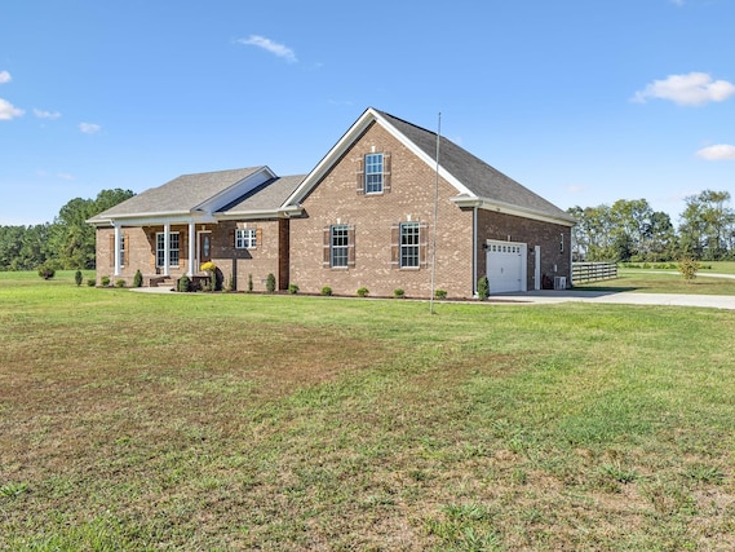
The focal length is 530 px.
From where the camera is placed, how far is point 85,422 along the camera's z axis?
16.7 feet

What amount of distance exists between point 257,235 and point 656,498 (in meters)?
24.0

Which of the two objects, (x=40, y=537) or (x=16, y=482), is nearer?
(x=40, y=537)

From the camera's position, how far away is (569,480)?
387cm

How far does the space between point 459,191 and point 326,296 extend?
281 inches

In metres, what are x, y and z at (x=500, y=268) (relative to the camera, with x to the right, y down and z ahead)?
(5.79, -0.34, 23.05)

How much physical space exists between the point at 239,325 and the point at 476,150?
21262 mm

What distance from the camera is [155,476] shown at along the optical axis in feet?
12.5

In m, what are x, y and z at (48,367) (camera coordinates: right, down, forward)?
(-4.69, 1.35, 7.63)

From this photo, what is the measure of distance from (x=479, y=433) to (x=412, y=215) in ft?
57.5

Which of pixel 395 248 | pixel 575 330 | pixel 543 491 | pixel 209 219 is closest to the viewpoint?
pixel 543 491

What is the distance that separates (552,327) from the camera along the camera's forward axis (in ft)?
39.3

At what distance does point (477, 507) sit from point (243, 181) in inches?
1096

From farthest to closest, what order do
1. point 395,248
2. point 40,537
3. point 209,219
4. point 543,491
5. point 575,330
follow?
point 209,219 → point 395,248 → point 575,330 → point 543,491 → point 40,537

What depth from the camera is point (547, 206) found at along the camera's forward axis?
1143 inches

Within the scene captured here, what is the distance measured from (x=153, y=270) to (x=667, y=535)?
102 feet

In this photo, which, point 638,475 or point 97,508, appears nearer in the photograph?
point 97,508

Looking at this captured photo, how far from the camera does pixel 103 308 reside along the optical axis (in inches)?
667

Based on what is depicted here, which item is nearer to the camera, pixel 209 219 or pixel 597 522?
pixel 597 522

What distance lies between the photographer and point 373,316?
1449 centimetres

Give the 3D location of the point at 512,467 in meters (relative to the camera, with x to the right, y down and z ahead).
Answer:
(1.11, 1.47, 4.08)

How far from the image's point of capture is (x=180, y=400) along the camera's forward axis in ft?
19.3

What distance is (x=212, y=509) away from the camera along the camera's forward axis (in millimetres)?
3336
